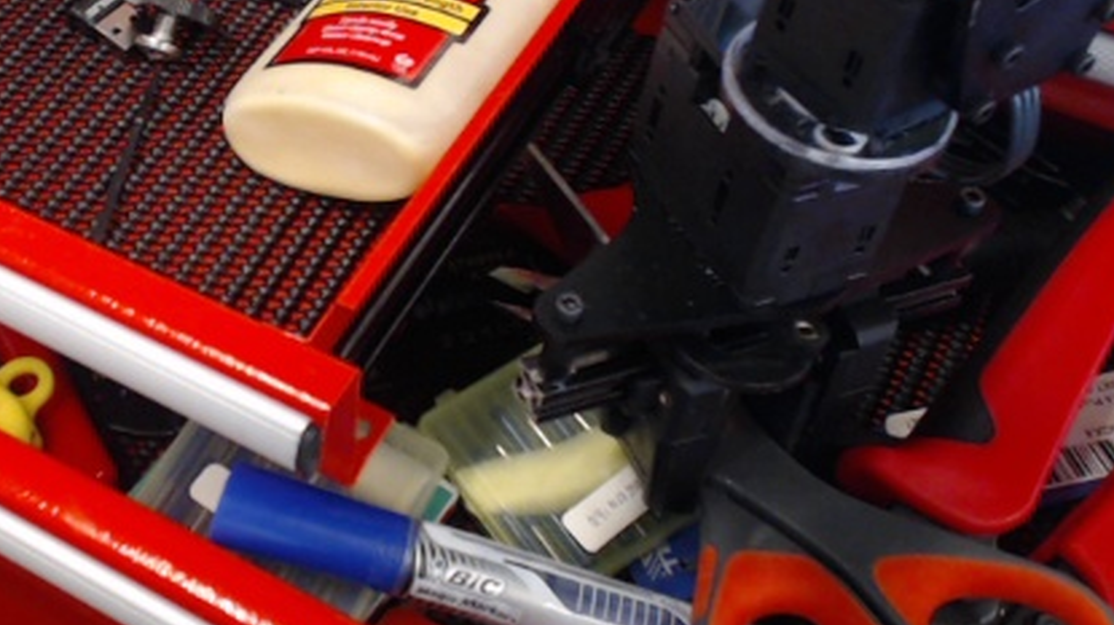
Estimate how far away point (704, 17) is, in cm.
29.5
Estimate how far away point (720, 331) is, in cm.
32.2
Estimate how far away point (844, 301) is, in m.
0.327
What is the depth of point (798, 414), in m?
0.345
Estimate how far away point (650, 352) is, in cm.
31.3
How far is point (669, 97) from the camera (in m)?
0.310
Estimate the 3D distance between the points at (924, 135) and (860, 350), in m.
0.065
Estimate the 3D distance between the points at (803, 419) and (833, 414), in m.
0.006
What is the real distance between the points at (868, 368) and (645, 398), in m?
0.048
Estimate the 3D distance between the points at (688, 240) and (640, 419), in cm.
3.8
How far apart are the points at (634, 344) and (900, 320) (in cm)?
5.4
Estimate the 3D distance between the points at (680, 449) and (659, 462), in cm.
0.6
